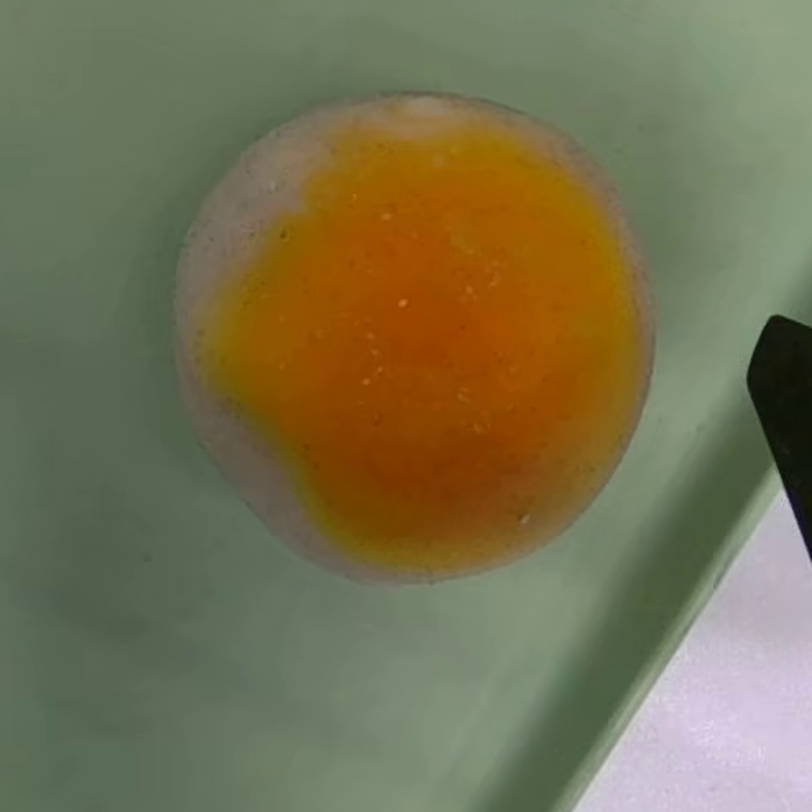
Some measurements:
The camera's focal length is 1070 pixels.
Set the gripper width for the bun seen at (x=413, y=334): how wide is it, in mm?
58
